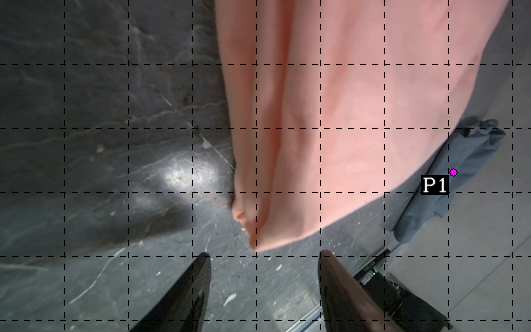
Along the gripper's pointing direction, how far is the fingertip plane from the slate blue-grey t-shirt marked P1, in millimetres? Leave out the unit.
235
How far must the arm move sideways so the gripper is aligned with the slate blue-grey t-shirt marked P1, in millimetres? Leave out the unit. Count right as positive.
360
